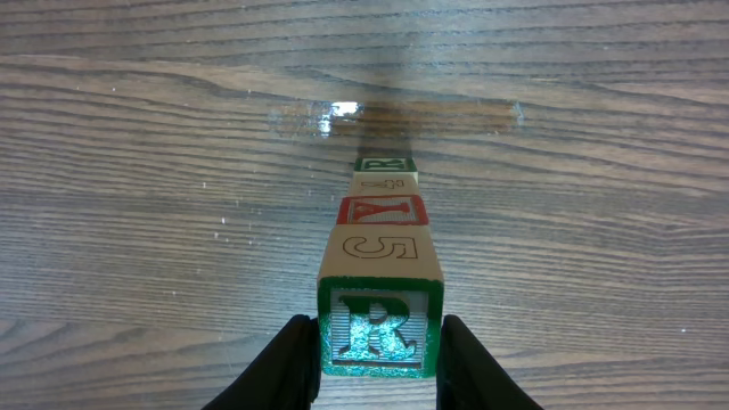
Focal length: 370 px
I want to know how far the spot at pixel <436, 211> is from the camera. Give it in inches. 8.2 in
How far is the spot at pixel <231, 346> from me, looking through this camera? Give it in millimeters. 243 mm
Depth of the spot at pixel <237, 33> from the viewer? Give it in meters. 0.180 m
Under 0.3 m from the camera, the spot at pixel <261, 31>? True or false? True
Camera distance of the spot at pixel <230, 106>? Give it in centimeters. 19.2 cm
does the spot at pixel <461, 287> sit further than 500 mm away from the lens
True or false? False
